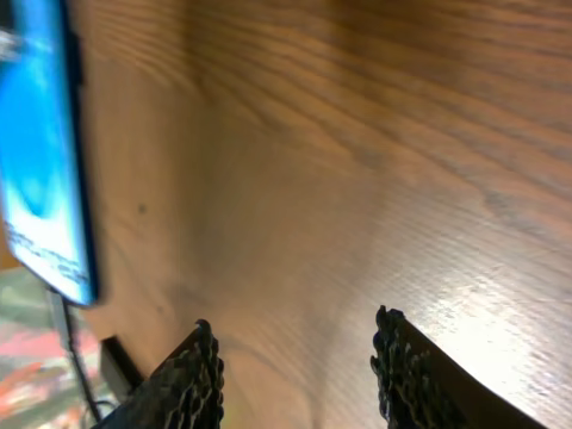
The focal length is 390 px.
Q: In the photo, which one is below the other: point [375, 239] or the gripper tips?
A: The gripper tips.
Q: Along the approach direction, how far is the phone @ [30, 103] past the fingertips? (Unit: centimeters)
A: Approximately 5cm.
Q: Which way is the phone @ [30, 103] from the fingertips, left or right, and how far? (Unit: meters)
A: Left 0.08m.
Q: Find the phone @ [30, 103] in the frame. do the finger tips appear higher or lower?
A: Lower.
